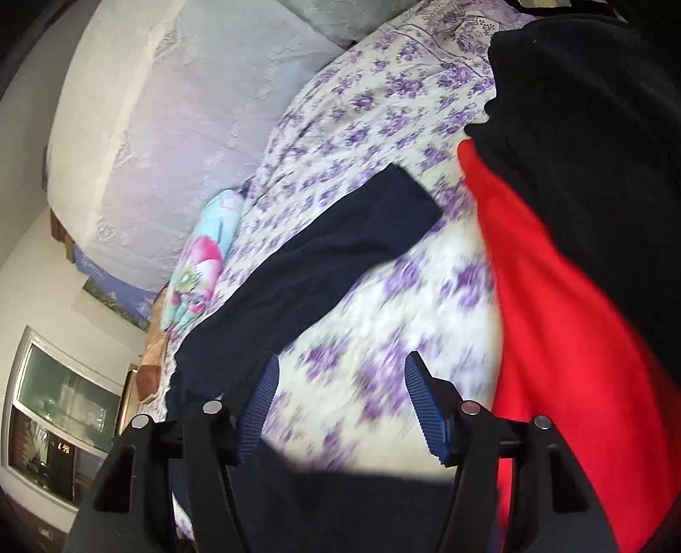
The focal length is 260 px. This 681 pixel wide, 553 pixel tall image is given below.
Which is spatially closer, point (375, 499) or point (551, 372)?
point (551, 372)

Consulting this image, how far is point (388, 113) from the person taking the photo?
0.404 metres

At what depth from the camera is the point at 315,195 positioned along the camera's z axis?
0.464 metres

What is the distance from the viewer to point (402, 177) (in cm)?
27.4

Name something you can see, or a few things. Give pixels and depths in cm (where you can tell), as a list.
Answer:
- plain white wall (43, 264)
- window (60, 409)
- pale sheet (383, 106): 40.3 cm
- white lace-patterned curtain (149, 128)

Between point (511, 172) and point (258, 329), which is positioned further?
point (258, 329)

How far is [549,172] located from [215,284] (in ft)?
2.357

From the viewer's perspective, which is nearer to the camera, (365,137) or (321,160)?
(365,137)

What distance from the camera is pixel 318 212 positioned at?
1.349ft

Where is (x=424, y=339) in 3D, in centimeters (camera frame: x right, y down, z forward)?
(5.7, 3.5, 17.5)

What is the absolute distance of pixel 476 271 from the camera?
0.169 m

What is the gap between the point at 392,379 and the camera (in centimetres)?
17.7

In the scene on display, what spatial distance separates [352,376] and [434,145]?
28.2 cm

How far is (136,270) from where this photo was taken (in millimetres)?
1055

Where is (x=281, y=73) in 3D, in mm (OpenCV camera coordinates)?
(-153, -545, 479)

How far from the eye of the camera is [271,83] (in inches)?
19.79

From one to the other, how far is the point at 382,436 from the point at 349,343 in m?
0.090

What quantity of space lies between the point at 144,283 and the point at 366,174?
4.504ft
